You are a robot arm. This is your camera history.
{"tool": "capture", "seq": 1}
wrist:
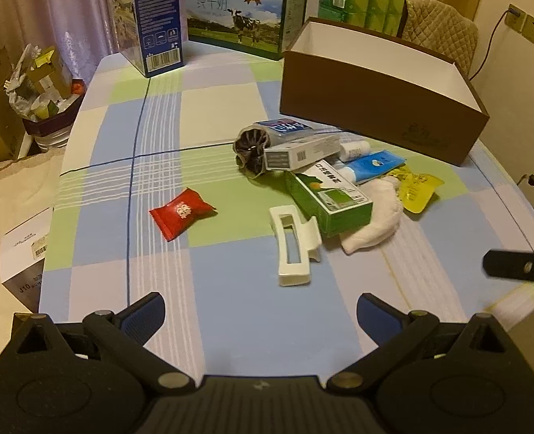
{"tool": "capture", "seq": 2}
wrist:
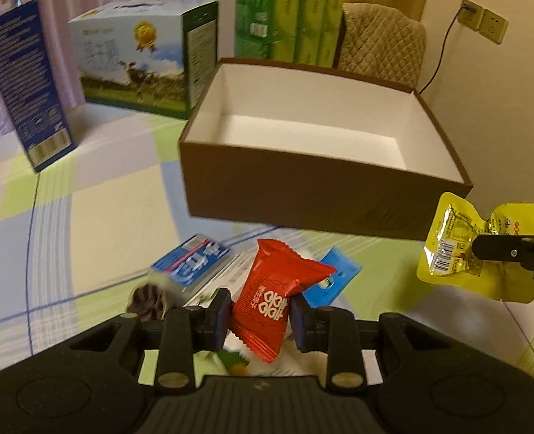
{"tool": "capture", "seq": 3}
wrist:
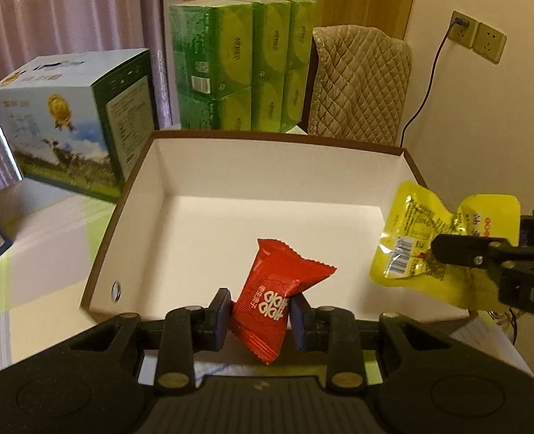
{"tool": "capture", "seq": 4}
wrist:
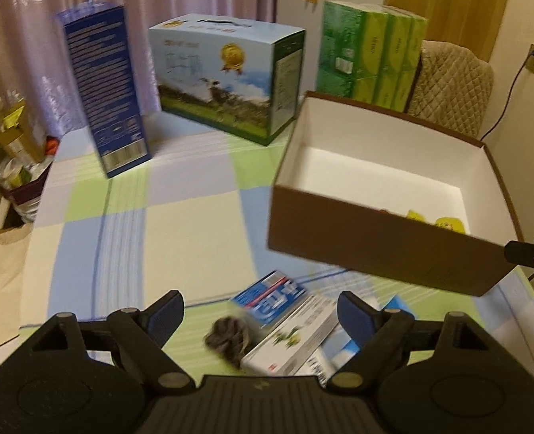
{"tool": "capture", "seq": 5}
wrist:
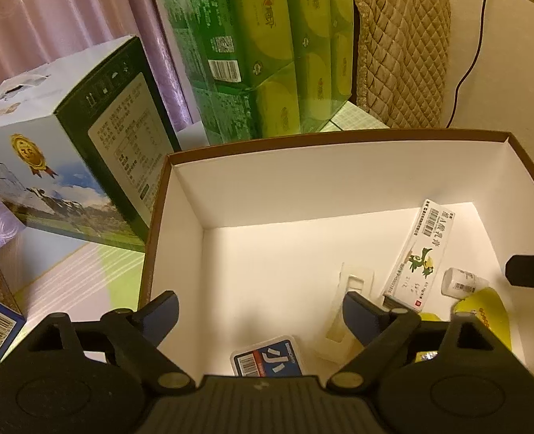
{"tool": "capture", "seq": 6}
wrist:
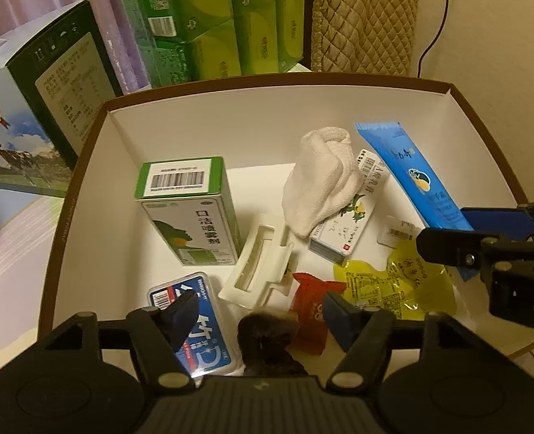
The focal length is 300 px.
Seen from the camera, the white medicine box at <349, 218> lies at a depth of 25.9 cm.
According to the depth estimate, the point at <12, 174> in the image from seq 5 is 23.5 cm from the camera.
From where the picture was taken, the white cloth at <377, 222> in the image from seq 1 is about 31.2 cm away.
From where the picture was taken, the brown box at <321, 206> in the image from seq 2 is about 34.1 cm away.
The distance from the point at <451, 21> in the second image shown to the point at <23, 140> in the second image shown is 115.4 cm.
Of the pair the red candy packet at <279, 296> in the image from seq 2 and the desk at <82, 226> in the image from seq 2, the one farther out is the desk.
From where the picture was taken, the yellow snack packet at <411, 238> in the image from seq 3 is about 19.5 cm away.
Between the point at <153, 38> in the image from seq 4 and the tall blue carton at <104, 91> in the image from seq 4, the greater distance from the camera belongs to the point at <153, 38> in the image from seq 4.
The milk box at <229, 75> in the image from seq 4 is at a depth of 46.0 cm.
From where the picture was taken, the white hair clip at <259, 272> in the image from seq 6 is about 23.9 cm away.
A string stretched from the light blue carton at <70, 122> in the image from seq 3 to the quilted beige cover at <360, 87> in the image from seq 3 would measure 65.4 cm.
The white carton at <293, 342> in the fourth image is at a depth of 26.2 cm.
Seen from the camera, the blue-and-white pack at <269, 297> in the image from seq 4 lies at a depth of 30.6 cm.
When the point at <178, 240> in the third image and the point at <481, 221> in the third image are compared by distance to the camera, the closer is the point at <481, 221> in the third image.
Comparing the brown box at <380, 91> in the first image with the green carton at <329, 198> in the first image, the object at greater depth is the brown box.
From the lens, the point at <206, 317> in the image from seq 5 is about 26.9 cm away.
